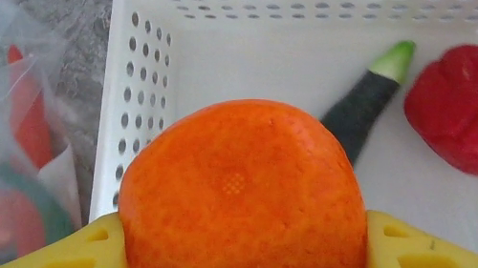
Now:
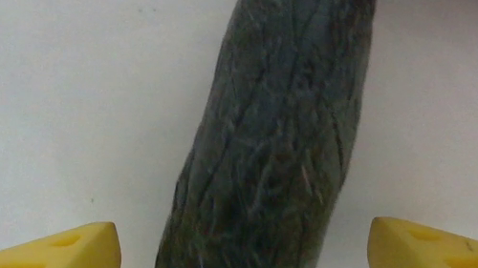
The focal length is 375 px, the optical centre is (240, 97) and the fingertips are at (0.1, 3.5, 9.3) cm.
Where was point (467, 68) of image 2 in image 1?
[414, 171]
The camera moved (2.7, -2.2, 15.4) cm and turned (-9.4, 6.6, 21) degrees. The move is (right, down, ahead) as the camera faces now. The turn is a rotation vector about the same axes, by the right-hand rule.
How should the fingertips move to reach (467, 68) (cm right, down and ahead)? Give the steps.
In image 1: (414, 171)
Lens distortion: small
Without the rotation = (414, 171) rotated by (9.4, -6.6, -21) degrees = (367, 52)
Parallax in x = 367 − 467 = -100 px
Pixels from centre = 367 − 240 = 127 px
Depth = (focal length × move right − pixels from centre × move ahead) / parallax = (375 × 2.7 − 127 × 15.4) / (-100) = (1012.5 − 1955.8) / (-100) = -943.3 / (-100) = 9.4 cm
Right of the camera = (x − centre x) × depth / focal length = (467 − 240) × 9.4 / 375 = 5.7 cm
Down from the camera = (y − centre y) × depth / focal length = (68 − 97) × 9.4 / 375 = -0.7 cm
From the fingertips = (right, down, depth) − fingertips = (5.7, -0.7, 9.4) − (0.1, 3.5, 9.3) = (5.6, -4.2, 0.1) cm
Is that point where the fingertips would close? no
